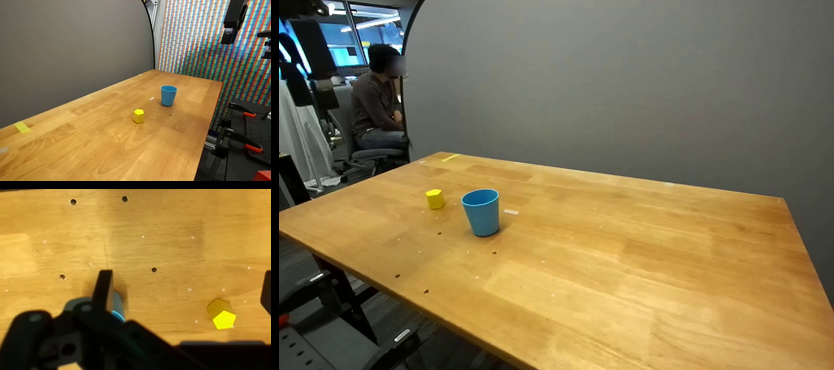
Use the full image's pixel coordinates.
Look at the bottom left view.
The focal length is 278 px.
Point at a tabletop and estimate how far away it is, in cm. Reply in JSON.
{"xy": [10, 265], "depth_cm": 48.1}
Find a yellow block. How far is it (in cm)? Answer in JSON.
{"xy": [221, 315], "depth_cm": 50.1}
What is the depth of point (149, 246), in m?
0.477
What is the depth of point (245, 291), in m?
0.515
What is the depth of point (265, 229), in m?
0.475
